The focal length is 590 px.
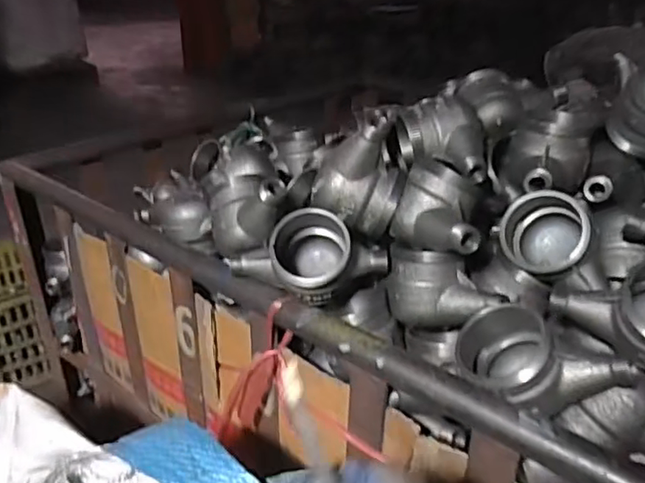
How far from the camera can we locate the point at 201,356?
0.733m

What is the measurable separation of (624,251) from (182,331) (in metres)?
0.508

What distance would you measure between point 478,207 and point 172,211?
0.365 m

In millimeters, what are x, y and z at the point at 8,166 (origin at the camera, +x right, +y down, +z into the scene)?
(-481, -115, 892)

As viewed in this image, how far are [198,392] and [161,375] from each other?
0.293ft

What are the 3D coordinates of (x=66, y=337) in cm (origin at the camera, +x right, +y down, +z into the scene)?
(-44.0, 16.6, 99.5)

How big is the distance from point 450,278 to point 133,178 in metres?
0.703

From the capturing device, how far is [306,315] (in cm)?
56.6

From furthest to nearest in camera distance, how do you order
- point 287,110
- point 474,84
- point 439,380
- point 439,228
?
point 287,110
point 474,84
point 439,228
point 439,380

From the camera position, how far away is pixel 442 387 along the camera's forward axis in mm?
476

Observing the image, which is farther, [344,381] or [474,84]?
[474,84]

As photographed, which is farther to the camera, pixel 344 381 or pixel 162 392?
pixel 162 392

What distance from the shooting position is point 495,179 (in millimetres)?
660

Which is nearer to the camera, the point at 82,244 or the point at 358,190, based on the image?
the point at 358,190

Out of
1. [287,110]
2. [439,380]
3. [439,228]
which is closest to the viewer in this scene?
[439,380]

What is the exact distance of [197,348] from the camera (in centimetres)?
73.2

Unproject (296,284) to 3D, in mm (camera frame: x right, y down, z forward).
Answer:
(-26, 43, 581)

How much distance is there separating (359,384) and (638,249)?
0.300 metres

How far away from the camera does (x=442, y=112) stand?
638 mm

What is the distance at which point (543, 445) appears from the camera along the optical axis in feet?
1.414

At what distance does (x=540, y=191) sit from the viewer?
1.850 feet

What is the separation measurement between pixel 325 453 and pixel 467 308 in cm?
21.6

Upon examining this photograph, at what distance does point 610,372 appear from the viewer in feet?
1.503
